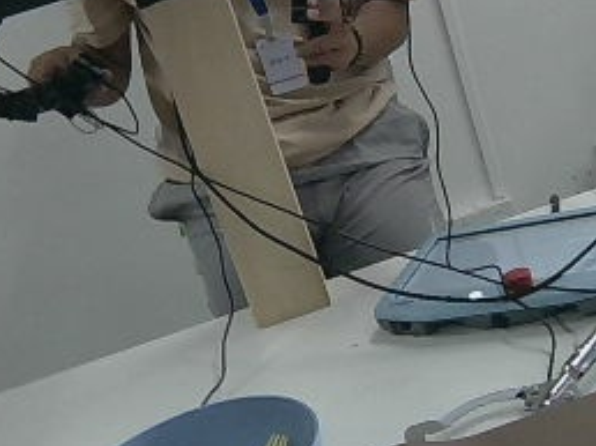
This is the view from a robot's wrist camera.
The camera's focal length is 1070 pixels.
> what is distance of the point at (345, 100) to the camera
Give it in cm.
about 161.6 centimeters
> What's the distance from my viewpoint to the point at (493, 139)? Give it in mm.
about 2647 millimeters
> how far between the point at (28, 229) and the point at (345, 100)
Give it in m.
about 1.200 meters
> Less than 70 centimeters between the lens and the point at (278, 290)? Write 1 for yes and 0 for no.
0
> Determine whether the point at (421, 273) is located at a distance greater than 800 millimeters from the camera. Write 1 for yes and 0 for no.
1
